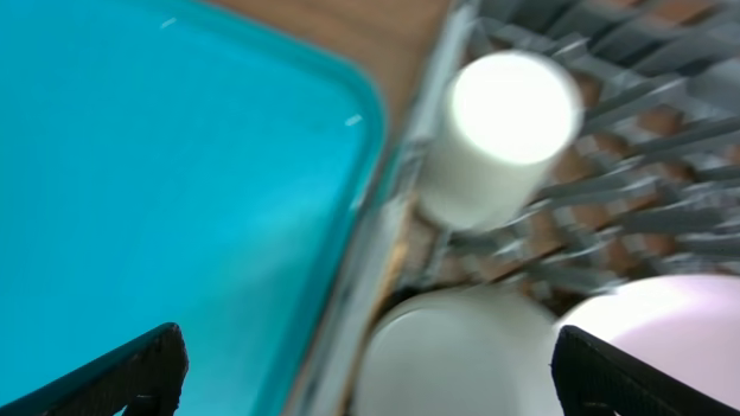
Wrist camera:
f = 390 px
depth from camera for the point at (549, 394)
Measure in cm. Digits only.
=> 15.5
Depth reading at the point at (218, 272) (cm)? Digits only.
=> 25.6
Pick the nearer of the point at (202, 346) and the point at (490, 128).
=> point at (490, 128)
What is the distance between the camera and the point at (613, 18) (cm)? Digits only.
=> 22.6
